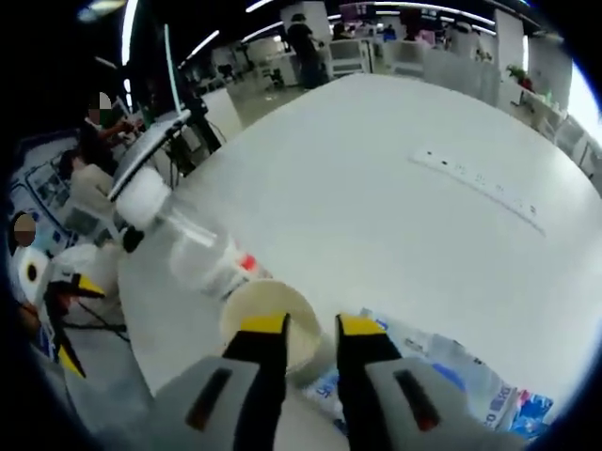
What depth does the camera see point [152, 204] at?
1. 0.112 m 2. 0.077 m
2
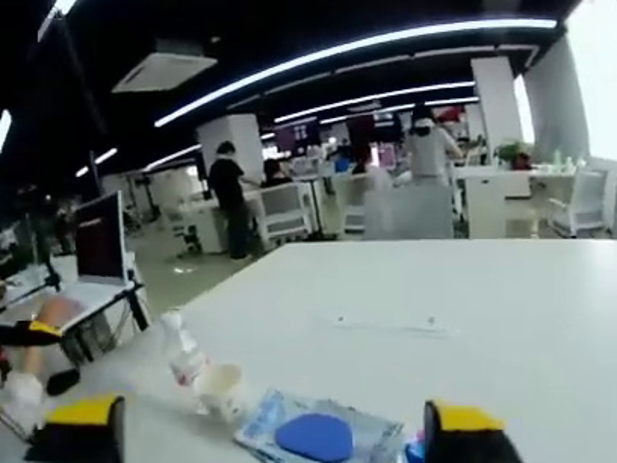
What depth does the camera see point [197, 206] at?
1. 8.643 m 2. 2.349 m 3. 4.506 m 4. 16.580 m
3
